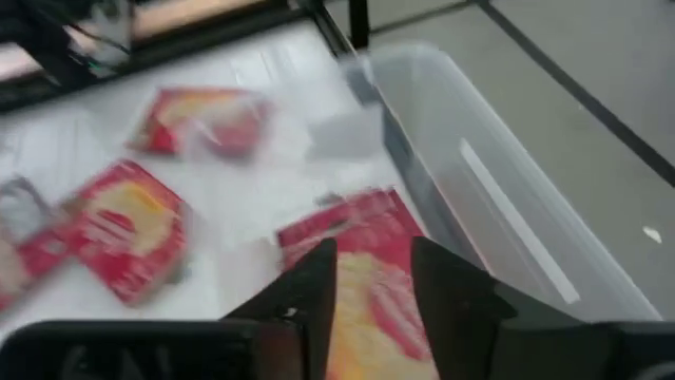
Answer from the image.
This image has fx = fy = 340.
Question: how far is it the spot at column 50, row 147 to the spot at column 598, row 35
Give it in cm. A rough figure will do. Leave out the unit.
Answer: 199

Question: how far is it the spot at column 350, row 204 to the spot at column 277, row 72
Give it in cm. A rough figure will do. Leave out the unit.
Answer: 25

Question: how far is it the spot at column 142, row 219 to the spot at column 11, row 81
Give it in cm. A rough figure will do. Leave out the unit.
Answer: 38

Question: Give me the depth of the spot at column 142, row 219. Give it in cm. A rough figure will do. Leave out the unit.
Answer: 34

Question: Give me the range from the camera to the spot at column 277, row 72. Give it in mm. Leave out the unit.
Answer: 450

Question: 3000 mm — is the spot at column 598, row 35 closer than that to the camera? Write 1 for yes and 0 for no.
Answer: 1

